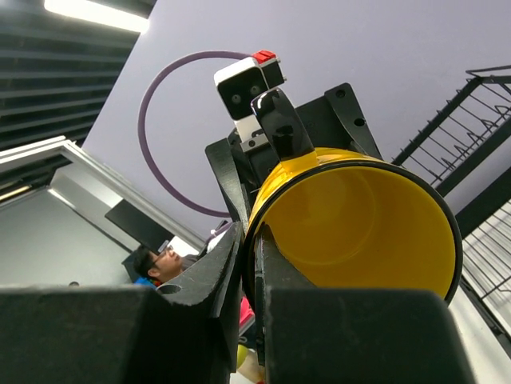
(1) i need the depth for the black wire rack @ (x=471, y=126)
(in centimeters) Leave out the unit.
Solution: 57.1
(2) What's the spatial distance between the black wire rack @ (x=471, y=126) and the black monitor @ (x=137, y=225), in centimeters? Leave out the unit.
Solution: 90.3
